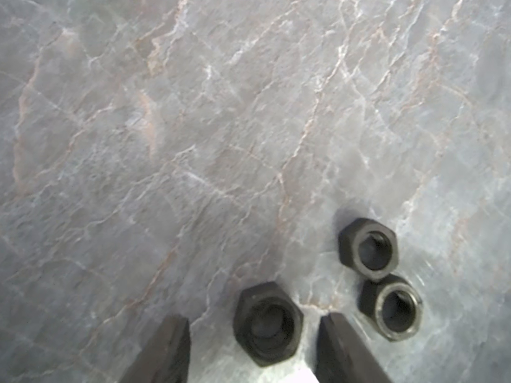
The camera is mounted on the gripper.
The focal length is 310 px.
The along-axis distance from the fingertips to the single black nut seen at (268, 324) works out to 1.8 centimetres.
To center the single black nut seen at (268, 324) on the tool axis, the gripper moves 0.8 centimetres right and 2.3 centimetres down.
